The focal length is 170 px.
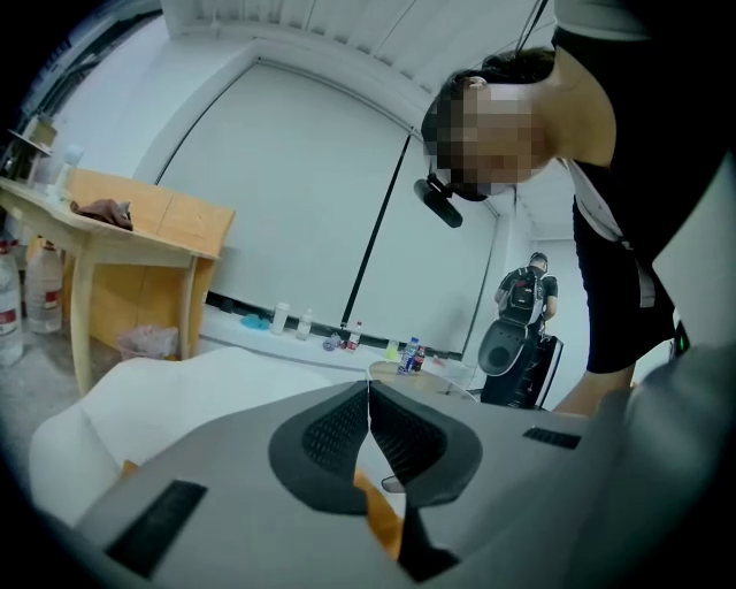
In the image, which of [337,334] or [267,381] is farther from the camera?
[337,334]

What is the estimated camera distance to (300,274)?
115.6 centimetres

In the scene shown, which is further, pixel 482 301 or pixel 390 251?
pixel 482 301

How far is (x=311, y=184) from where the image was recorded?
109.5cm

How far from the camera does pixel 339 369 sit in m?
1.125

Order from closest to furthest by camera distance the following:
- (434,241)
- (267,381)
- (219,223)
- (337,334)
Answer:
(267,381), (219,223), (337,334), (434,241)

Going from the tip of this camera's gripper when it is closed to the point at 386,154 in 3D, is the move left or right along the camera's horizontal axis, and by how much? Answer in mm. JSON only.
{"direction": "right", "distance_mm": 126}

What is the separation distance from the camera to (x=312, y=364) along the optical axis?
103.2 cm

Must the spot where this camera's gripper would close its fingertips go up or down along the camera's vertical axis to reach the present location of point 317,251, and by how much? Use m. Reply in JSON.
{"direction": "up", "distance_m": 0.392}

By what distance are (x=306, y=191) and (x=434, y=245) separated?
1254mm

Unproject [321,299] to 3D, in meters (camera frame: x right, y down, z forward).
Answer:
(-0.371, 0.008, 1.241)

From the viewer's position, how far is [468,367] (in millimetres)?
1953

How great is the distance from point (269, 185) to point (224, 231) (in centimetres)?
49.9

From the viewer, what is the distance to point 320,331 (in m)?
1.298

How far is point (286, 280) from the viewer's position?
1121 mm

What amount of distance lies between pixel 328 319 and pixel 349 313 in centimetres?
16.9

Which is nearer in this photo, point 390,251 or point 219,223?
point 219,223

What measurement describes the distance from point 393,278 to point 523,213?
273.6cm

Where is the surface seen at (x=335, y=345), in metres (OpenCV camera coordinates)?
(-0.243, 0.310, 1.105)

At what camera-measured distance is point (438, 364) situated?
1725mm

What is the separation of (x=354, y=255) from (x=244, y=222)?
0.818 metres

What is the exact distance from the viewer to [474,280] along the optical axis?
2.035 m

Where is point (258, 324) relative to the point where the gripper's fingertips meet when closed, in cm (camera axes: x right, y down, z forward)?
(-71.8, 11.1, 85.4)

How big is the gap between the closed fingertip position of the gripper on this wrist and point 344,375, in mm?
1142

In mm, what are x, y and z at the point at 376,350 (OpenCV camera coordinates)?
(39, 453, 1481)

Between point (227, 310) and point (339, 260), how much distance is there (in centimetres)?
86.2

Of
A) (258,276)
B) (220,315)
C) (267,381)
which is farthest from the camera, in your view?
(258,276)
